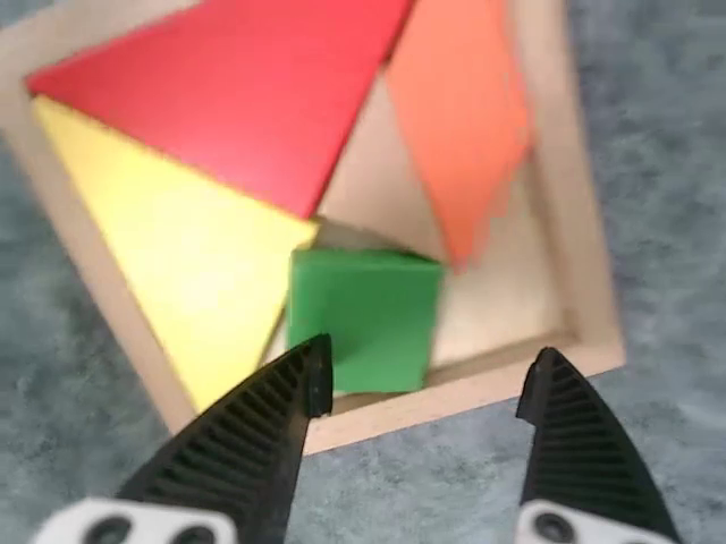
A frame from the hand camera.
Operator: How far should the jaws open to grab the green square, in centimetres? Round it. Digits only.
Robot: 4
